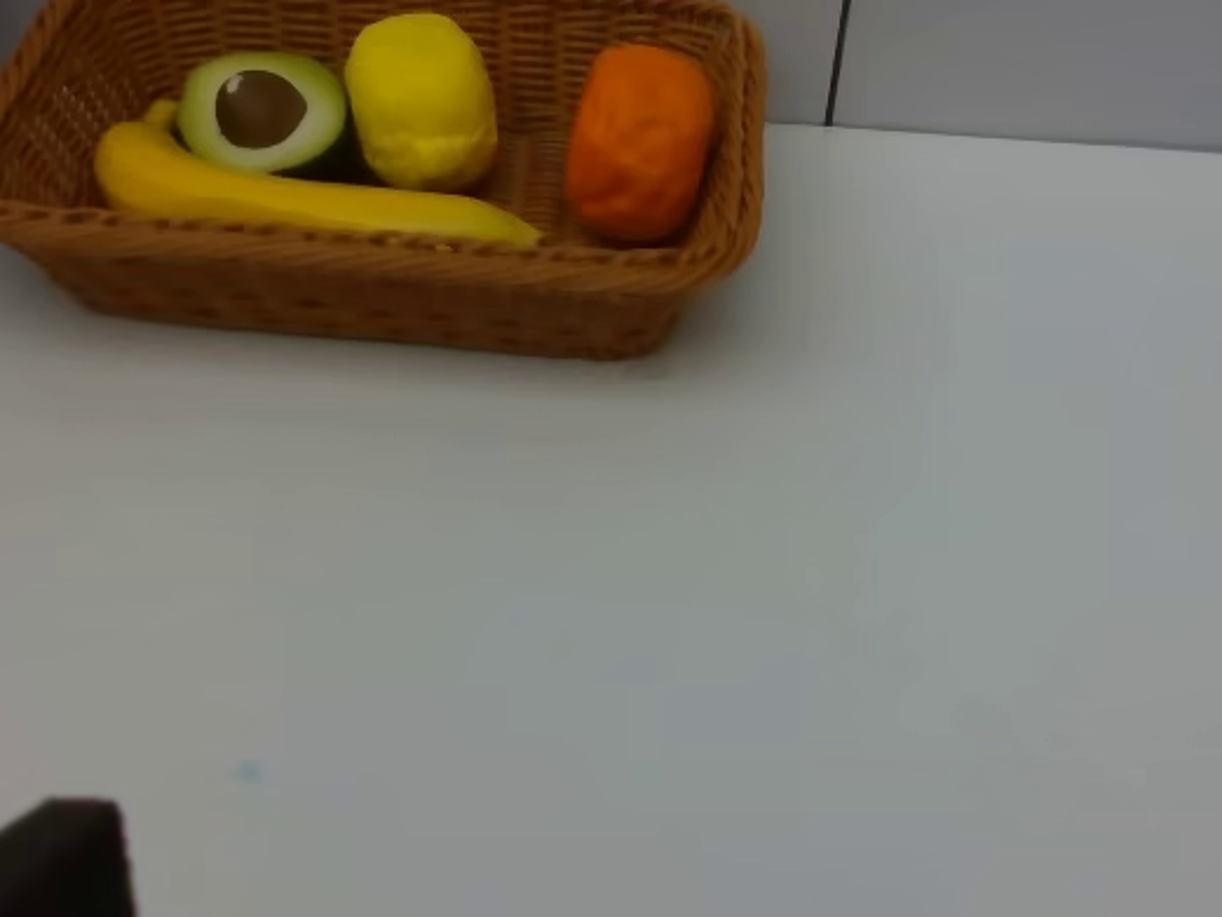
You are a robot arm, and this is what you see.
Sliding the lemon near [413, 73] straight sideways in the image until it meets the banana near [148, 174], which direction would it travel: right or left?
left
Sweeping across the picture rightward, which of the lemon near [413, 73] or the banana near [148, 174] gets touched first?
the banana
